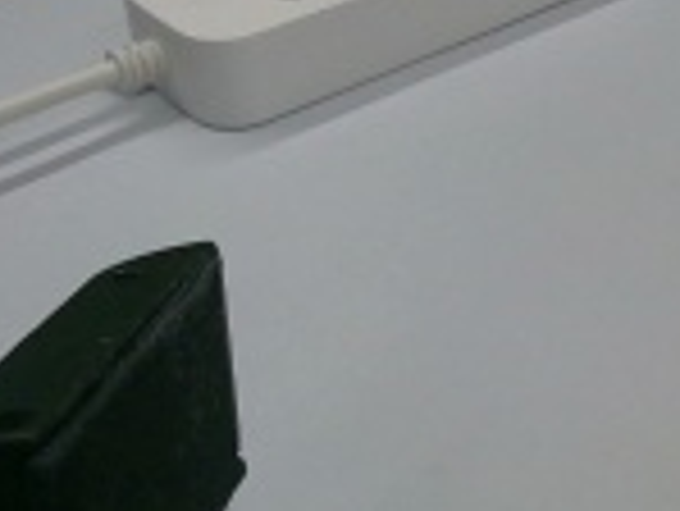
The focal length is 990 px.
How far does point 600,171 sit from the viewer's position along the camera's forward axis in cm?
29.5

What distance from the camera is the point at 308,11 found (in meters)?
0.327

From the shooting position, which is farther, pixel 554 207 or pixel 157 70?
pixel 157 70

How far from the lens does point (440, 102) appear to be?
336 mm

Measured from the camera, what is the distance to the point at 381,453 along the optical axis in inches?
8.43

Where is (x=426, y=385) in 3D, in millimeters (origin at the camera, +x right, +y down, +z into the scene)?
(21, 31, 230)

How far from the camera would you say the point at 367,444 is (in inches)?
8.55

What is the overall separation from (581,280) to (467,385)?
0.160 feet

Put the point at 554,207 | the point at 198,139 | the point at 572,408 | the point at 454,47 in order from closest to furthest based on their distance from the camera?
the point at 572,408 → the point at 554,207 → the point at 198,139 → the point at 454,47

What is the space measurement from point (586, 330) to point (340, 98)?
14.1 cm

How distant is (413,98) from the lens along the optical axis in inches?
13.44

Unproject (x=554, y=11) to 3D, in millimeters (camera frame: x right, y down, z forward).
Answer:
(84, -95, 386)

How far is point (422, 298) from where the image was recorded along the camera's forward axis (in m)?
0.256

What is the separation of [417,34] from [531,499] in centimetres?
20.0

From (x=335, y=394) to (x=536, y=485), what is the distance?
2.10 inches

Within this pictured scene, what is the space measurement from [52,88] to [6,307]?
8.2cm

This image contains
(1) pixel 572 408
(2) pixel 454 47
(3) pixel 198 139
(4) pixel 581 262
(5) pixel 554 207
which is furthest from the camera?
(2) pixel 454 47

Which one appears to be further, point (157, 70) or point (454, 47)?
point (454, 47)

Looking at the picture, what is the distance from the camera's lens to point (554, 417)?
217 millimetres

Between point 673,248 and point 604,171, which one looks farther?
point 604,171

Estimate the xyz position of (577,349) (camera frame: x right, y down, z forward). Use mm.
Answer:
(58, 23, 234)

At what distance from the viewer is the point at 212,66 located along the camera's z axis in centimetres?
32.1

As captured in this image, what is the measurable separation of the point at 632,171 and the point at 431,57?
3.87 inches
